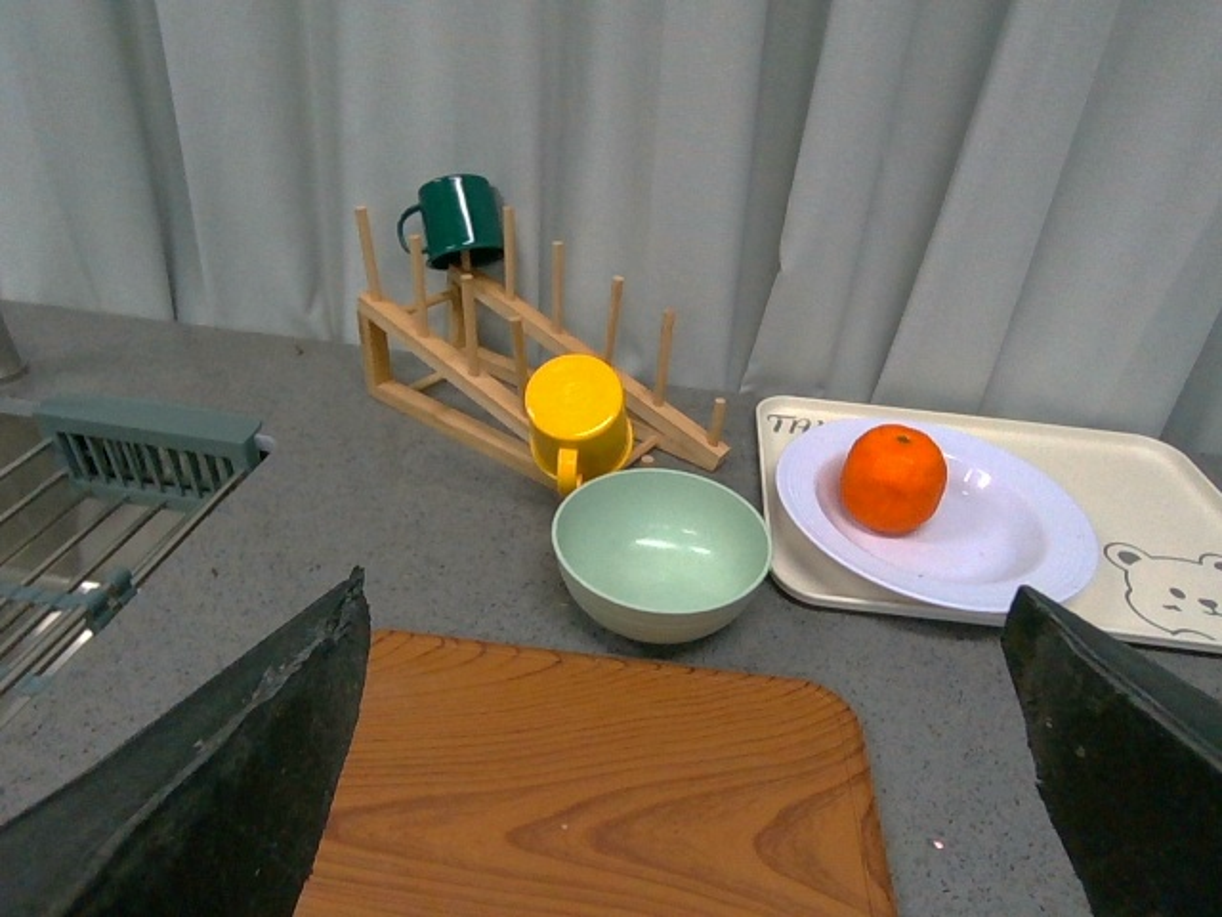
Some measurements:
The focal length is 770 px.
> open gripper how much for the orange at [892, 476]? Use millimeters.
71 millimeters.
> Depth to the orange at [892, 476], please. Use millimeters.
534 millimeters.
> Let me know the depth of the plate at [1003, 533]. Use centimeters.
58.7 centimeters.
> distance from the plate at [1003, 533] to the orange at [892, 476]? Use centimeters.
12.7 centimeters.
